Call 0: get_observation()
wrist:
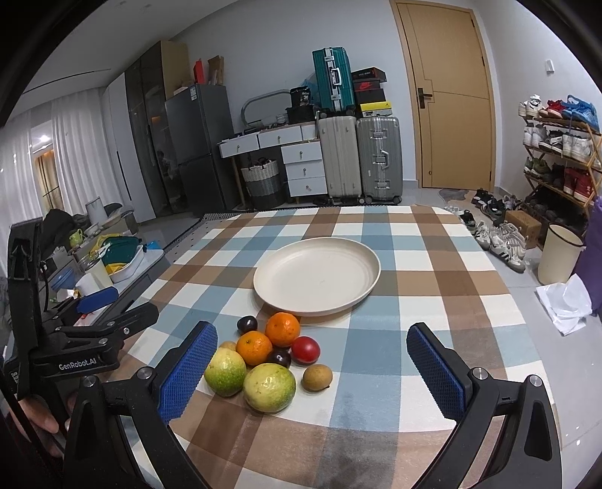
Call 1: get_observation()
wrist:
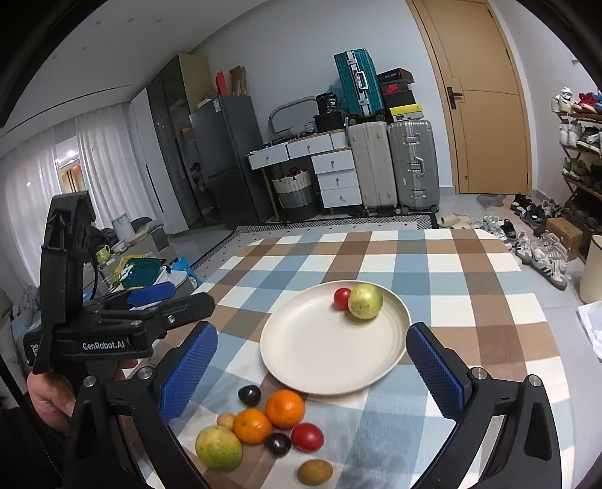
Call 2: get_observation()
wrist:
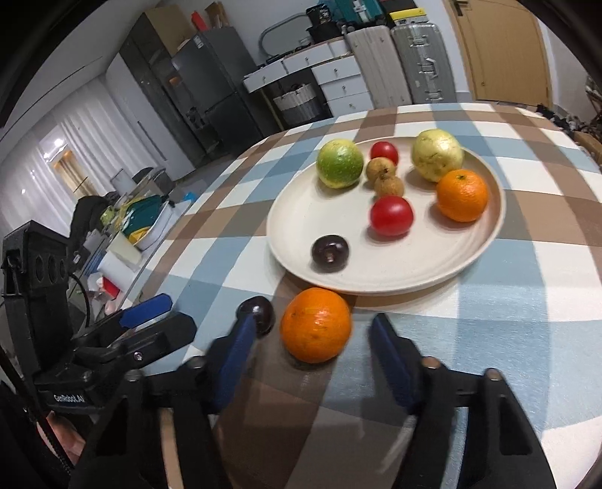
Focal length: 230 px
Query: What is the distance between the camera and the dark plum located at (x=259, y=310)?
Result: 14.6 centimeters
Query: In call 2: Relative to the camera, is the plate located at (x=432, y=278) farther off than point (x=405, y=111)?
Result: No
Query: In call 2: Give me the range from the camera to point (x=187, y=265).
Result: 26.3 centimeters
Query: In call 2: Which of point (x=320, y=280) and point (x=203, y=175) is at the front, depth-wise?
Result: Point (x=320, y=280)
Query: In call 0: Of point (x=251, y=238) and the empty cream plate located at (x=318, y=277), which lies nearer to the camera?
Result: The empty cream plate located at (x=318, y=277)
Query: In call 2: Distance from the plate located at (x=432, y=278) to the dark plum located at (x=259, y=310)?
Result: 10.6 centimeters
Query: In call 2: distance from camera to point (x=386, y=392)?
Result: 10.2 centimeters
